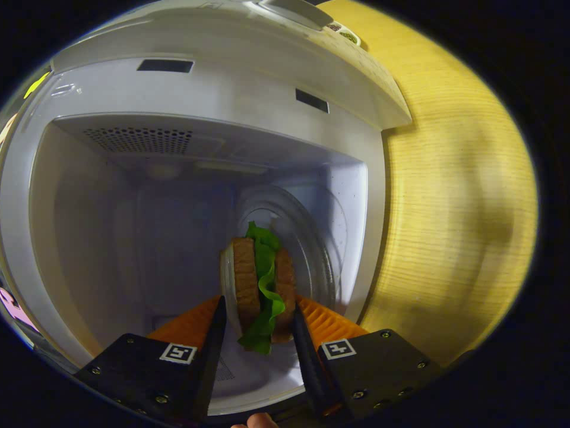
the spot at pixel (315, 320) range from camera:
3.7 inches.
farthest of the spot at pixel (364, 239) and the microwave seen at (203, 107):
The spot at pixel (364, 239).
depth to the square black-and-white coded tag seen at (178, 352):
1.9 inches.
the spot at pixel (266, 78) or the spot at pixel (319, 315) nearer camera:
The spot at pixel (266, 78).
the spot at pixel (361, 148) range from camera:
4.7 inches.
